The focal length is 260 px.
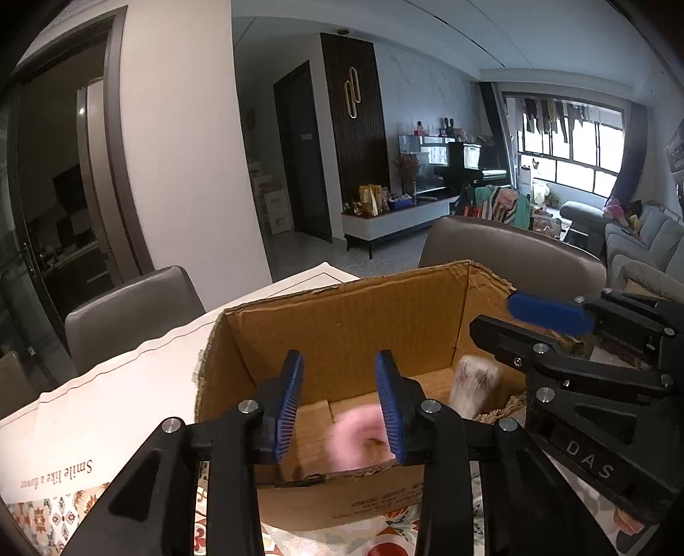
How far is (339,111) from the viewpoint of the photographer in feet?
6.72

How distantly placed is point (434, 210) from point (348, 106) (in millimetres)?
1445

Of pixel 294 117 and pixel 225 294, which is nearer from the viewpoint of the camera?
pixel 225 294

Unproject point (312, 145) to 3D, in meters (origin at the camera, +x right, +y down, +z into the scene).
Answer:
(-0.288, -1.571, 2.524)

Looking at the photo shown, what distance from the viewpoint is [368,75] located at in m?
2.01

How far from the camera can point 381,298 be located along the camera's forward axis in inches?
9.03

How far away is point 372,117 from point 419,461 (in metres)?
2.87

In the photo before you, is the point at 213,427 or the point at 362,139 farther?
the point at 362,139

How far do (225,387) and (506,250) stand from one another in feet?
1.45

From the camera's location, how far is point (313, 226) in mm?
3180

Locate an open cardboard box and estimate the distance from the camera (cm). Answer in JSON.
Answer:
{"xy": [342, 325], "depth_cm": 23.4}

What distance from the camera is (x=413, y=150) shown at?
263.0 centimetres

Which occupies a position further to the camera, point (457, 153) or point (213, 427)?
point (457, 153)

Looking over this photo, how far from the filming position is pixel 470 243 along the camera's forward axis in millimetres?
429

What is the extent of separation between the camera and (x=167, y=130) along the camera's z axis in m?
0.84

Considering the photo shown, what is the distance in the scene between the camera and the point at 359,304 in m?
0.23

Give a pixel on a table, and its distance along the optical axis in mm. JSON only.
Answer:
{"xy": [135, 399], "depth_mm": 300}

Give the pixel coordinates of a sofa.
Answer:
(641, 244)

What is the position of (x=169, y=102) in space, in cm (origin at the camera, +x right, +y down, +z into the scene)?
(-77.7, -86.4, 77.6)

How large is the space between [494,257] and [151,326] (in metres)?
0.68
